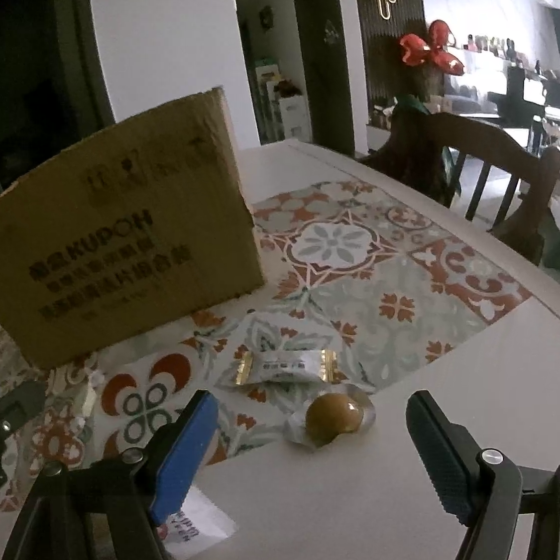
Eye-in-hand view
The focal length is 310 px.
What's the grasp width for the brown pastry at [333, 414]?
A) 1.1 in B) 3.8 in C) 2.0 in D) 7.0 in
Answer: A) 1.1 in
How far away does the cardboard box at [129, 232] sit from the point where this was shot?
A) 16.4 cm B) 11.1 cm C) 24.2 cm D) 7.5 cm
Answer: A) 16.4 cm
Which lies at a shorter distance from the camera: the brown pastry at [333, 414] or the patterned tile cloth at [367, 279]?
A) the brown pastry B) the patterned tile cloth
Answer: A) the brown pastry
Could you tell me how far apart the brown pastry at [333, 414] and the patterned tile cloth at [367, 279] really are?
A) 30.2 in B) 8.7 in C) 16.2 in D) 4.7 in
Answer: D) 4.7 in
